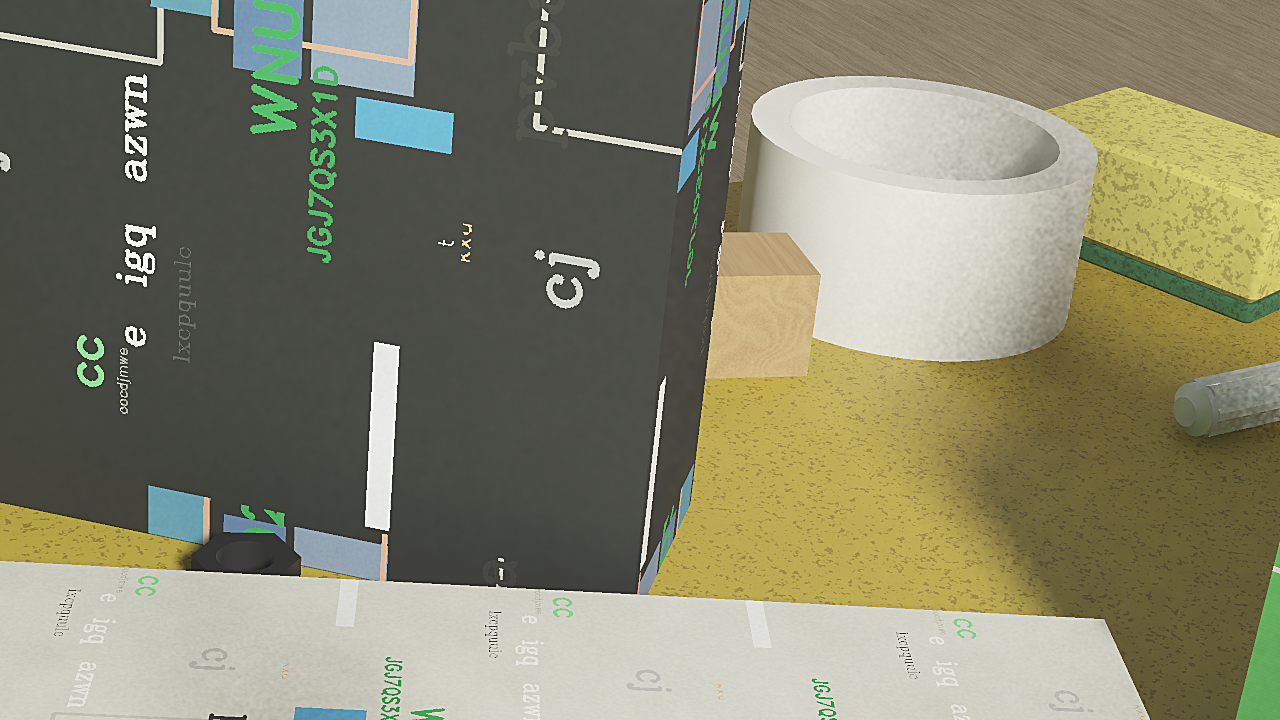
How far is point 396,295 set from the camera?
0.446 m

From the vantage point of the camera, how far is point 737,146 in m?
3.389

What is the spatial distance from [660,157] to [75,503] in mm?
156

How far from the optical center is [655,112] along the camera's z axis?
1.371 ft

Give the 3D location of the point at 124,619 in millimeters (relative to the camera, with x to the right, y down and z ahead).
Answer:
(-97, 49, 424)

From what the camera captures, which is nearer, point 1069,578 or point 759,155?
point 1069,578

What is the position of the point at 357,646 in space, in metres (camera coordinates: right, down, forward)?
(-0.053, 0.054, 0.423)

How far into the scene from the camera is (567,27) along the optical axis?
1.363 feet

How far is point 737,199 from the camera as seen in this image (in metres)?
0.702

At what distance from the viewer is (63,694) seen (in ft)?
1.312

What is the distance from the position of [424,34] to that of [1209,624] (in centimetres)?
21.5

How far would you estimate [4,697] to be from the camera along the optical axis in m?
0.397

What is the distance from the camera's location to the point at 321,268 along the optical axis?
44.7cm

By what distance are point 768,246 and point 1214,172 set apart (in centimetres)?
14.8

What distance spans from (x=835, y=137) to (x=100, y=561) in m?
0.278

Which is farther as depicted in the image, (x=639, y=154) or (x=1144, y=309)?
(x=1144, y=309)

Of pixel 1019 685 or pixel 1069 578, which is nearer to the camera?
pixel 1019 685

